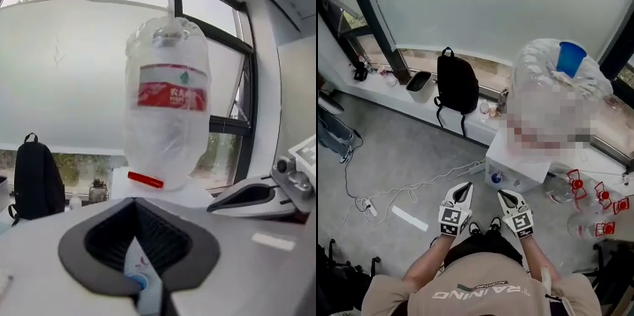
Relative to the camera, point (165, 104) sits at a depth of 27.9 cm.
The segment joining the bottle seen at (167, 100) and point (106, 58) has a length of 78.4 cm.
The bottle seen at (167, 100) appears at a camera distance of 27.7 cm.
Along the camera's viewing axis, point (106, 58) is 70.5 cm out.
The camera sees point (199, 127) at a depth of 32.6 cm.
